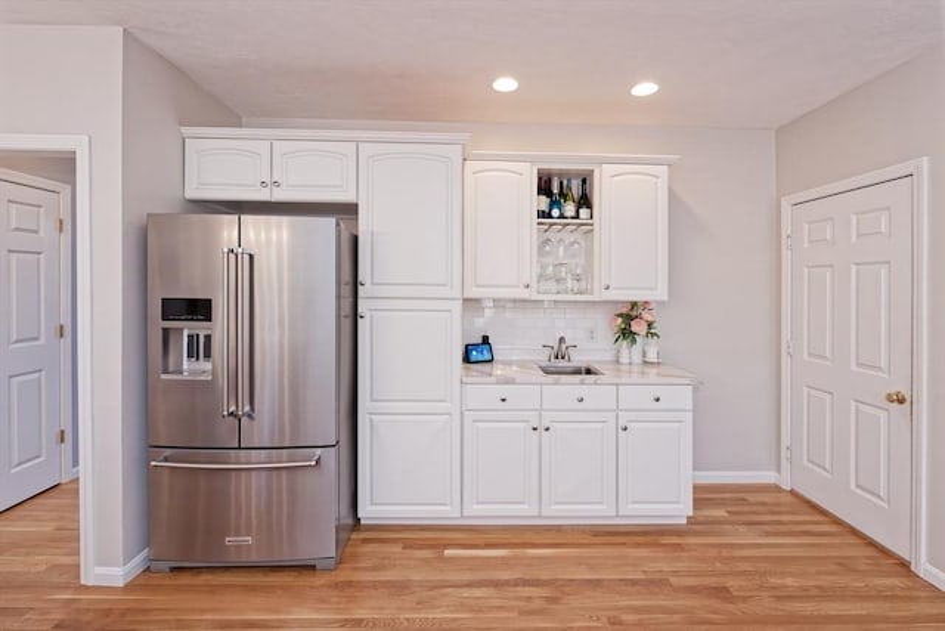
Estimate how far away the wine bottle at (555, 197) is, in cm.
363.7
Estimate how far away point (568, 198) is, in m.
3.646
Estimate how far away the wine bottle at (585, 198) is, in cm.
373.5
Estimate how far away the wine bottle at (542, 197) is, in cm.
362.7
